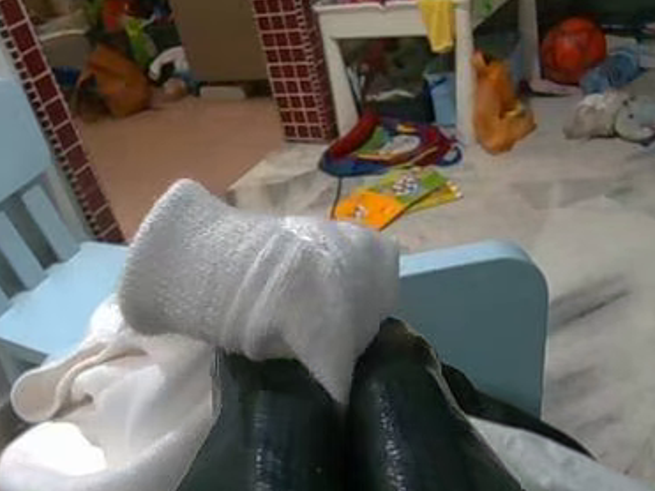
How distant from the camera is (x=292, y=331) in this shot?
0.074m

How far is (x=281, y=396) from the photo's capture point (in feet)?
0.225

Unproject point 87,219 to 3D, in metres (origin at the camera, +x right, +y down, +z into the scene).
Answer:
(-0.485, -0.051, 1.423)

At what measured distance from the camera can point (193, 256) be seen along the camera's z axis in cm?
8.2

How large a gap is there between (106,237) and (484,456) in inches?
58.06

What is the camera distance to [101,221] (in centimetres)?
144.8

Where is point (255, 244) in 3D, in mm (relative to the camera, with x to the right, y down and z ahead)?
(-8, 0, 80)

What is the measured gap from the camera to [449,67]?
1963mm

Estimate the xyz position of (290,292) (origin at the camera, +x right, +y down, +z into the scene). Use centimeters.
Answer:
(-0.4, 0.5, 7.5)

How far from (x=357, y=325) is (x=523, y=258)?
43.4cm

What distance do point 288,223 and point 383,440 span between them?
0.091ft

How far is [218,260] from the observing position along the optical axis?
0.081m

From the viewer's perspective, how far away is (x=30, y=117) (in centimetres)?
127.1

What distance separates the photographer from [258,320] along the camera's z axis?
0.247 feet

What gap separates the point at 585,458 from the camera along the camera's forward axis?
0.989 feet
